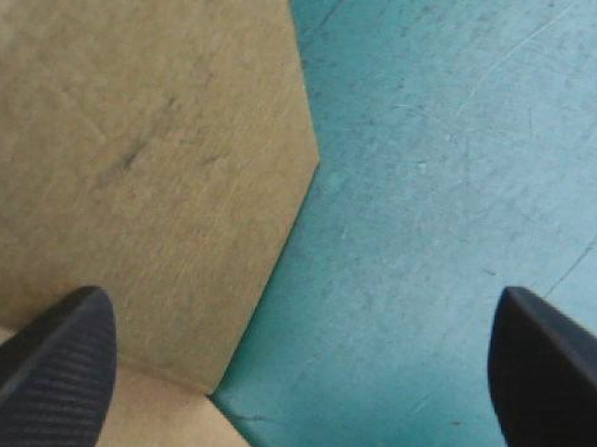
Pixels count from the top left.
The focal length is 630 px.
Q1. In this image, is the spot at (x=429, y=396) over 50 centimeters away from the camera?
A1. nope

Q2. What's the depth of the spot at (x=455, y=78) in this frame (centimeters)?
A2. approximately 26.6 centimeters

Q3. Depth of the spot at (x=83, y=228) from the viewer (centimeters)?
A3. approximately 11.6 centimeters

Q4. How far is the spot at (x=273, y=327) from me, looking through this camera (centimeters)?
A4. approximately 24.8 centimeters

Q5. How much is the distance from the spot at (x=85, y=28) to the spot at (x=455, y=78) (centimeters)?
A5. approximately 20.3 centimeters

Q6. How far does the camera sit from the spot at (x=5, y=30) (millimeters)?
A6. approximately 80 millimeters

